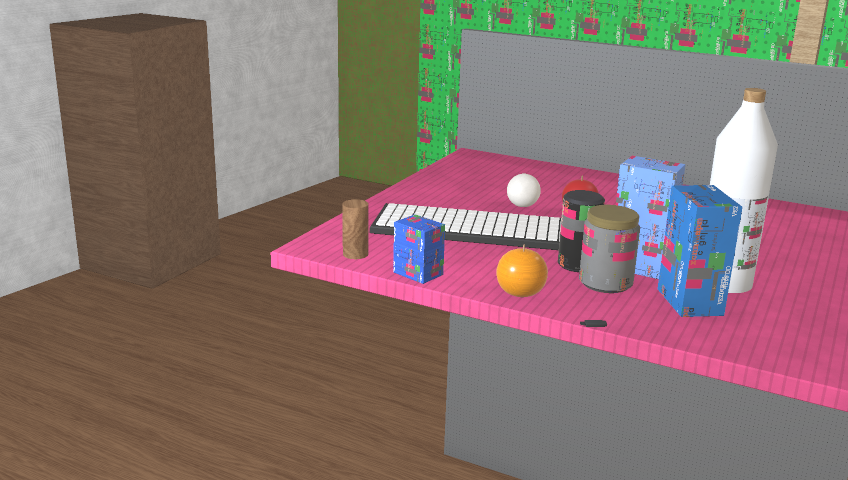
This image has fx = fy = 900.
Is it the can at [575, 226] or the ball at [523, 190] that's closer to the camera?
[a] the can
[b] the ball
a
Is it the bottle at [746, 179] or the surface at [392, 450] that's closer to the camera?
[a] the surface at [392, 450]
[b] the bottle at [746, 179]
b
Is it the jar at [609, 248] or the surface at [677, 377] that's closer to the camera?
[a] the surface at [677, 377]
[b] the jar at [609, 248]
b
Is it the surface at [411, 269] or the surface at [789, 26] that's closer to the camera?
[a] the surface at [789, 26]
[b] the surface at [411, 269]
b
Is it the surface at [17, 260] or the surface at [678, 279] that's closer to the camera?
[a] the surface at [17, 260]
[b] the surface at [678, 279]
b
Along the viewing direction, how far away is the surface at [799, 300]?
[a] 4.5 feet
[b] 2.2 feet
a
